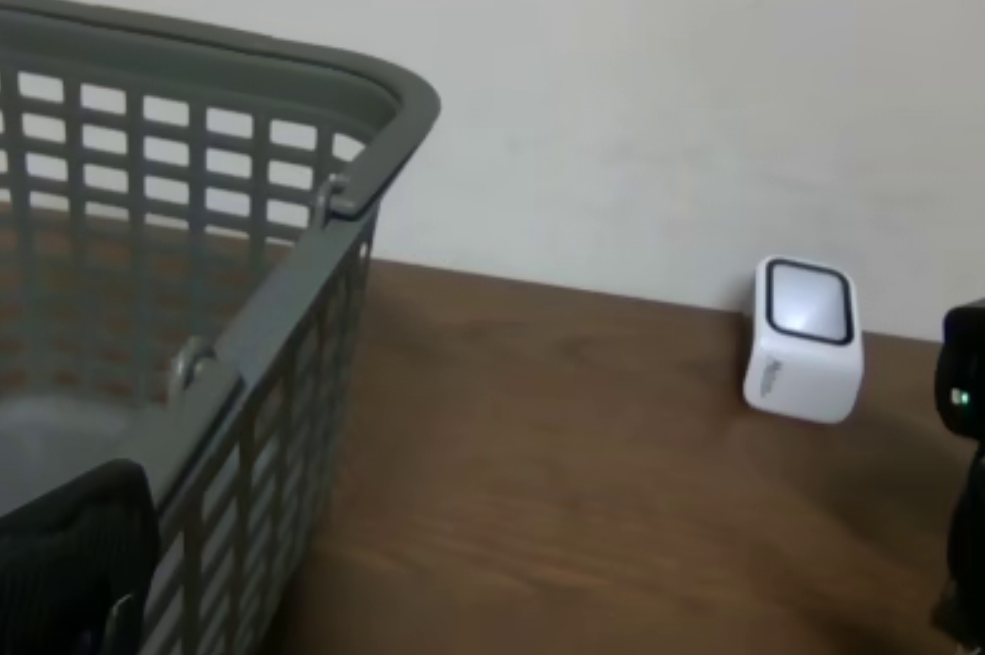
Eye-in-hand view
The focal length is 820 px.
sensor-to-basket at (56, 185) distance	449 mm
left or right from the gripper to the basket at (56, 185)	left
